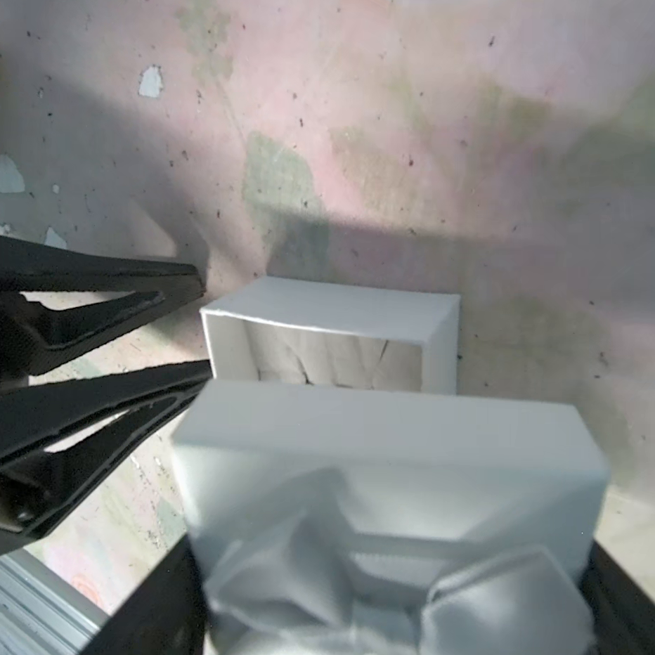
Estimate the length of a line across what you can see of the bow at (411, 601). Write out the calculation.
Physical size ≈ 6.0 cm
Opposite edges: (210, 574), (592, 627)
Size in the image = √((592 − 210)² + (627 − 574)²) = 386 px
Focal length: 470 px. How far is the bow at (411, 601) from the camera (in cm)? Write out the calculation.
Distance from the camera = focal length × physical size / size in the image = 470 × 6.0 / 386 = 7.3 cm
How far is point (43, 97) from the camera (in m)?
0.192
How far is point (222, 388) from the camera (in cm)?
8.5
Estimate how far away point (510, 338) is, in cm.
14.3
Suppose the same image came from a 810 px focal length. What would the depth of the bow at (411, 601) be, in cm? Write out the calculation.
Distance from the camera = focal length × physical size / size in the image = 810 × 6.0 / 386 = 12.6 cm
